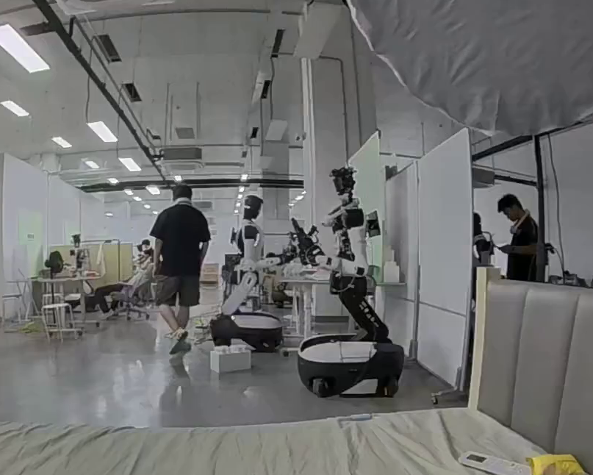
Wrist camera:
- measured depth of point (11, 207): 237 inches.
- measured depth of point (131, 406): 94 inches.
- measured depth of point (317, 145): 249 inches.
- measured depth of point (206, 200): 291 inches.
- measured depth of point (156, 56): 263 inches.
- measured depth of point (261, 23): 248 inches.
